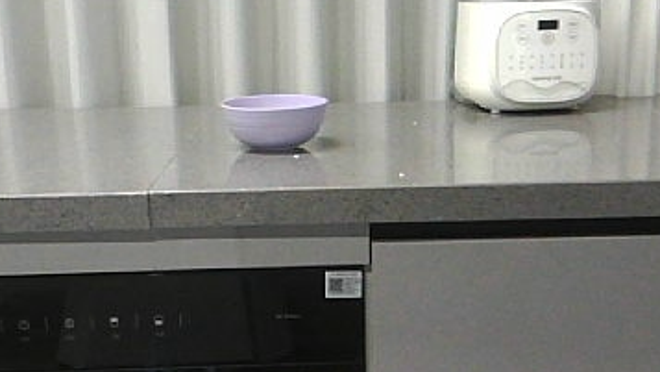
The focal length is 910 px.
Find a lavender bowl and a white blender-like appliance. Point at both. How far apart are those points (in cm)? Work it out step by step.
Lavender bowl: pixel (265, 121), depth ≈ 107.2 cm
White blender-like appliance: pixel (529, 6), depth ≈ 129.8 cm
Difference in the image plane ≈ 40.5 cm
Depth difference = 129.8 − 107.2 = 22.6 cm
Straight-line distance = √(difference in the image plane² + depth difference²) = √(40.5² + 22.6²) = 46.4 cm
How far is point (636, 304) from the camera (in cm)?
96.9
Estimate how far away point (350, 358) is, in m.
0.983
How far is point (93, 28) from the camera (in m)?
1.514
